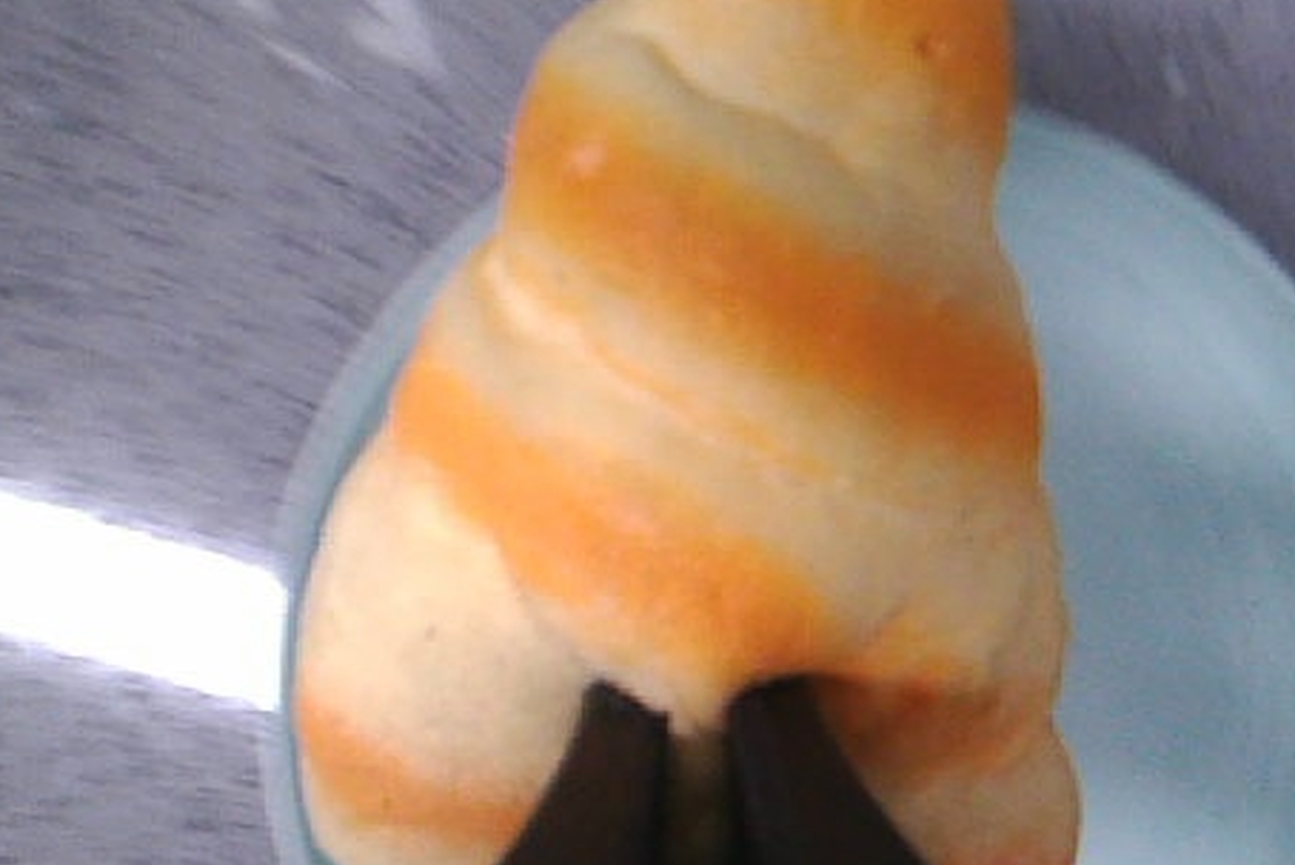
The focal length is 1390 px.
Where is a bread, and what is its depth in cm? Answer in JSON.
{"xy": [708, 443], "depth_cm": 10.5}
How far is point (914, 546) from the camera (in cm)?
11.2
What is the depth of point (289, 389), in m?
0.24
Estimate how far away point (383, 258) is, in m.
0.24
